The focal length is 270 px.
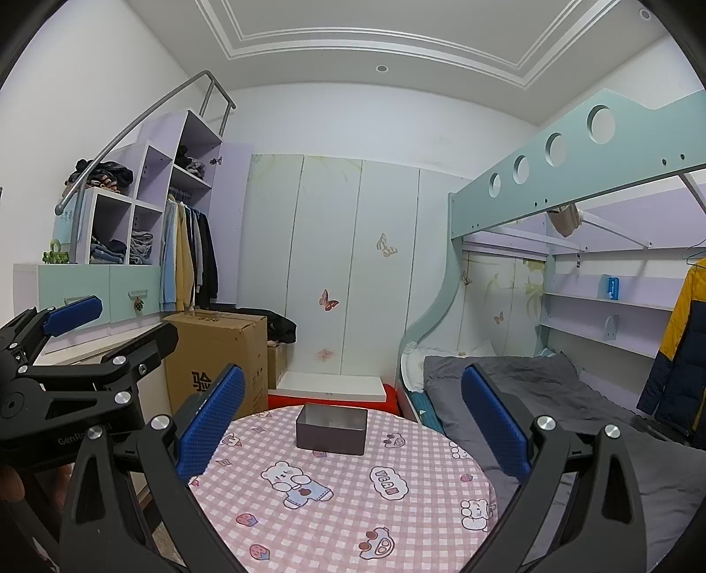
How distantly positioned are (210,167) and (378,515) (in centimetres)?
201.4

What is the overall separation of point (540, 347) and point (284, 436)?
2041 mm

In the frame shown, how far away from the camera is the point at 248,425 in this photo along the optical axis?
550 mm

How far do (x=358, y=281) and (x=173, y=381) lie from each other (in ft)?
4.040

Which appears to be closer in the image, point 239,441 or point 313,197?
point 239,441

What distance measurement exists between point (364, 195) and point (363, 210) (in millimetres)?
100

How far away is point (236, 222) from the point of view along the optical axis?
5.390ft

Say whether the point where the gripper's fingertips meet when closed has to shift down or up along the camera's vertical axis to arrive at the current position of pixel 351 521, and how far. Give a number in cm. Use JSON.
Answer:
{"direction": "down", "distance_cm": 31.7}

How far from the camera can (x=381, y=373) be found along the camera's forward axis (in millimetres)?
1777

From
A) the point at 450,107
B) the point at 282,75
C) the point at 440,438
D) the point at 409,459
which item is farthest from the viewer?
the point at 450,107

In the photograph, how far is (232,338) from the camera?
40.07 inches

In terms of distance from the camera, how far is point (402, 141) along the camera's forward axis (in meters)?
1.732

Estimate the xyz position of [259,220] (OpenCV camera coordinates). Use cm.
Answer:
(-61.2, -44.4, 170.6)

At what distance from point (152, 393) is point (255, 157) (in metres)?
1.608

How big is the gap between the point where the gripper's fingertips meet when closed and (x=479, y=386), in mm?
60

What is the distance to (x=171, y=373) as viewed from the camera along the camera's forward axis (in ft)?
3.387

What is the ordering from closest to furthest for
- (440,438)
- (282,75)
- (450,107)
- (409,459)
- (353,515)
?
(353,515) → (409,459) → (440,438) → (282,75) → (450,107)

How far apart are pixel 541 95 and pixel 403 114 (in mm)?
1174

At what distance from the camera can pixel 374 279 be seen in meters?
1.745

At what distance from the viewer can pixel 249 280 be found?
5.642ft

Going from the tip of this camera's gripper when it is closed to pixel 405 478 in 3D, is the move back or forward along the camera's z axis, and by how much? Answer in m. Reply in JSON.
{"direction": "forward", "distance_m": 0.282}

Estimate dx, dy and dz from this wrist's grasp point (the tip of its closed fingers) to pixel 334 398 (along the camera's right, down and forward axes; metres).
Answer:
(-0.101, 0.589, 1.323)

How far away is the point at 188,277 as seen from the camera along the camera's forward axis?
126.4 cm

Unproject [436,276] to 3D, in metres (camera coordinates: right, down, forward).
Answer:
(0.558, -0.073, 1.750)

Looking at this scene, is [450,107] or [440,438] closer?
[440,438]

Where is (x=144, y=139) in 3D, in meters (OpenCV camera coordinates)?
(-1.227, -0.881, 1.087)

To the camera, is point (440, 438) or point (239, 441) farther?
point (440, 438)
